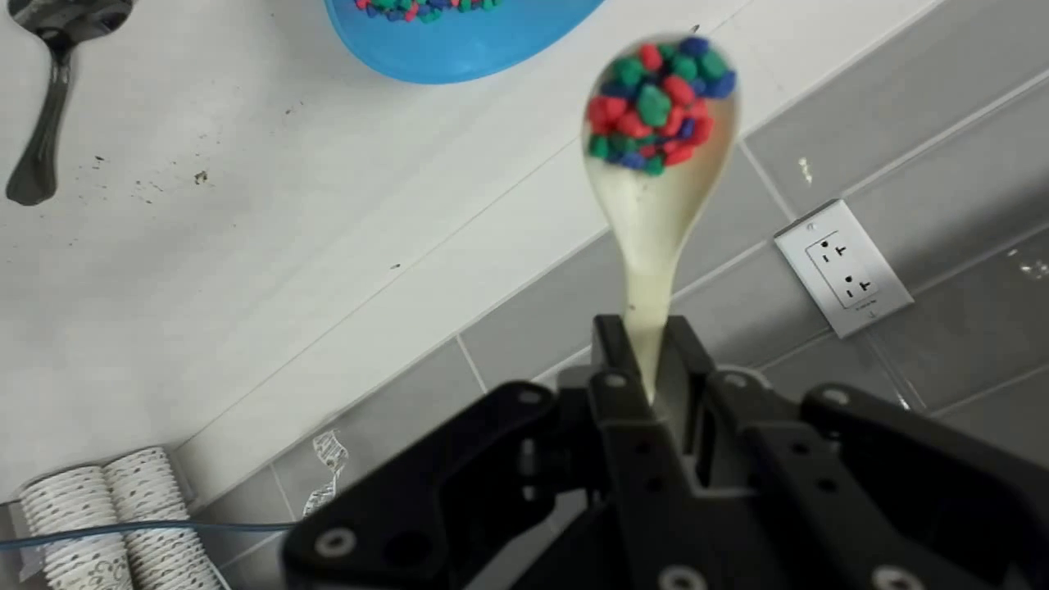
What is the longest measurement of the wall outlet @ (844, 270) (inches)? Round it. I make the wall outlet @ (844, 270) about 4 inches.
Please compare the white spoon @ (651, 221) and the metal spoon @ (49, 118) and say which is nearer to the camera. The white spoon, I think.
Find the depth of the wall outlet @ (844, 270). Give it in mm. Estimated at 548 millimeters.
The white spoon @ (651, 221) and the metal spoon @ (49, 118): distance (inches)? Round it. approx 13 inches
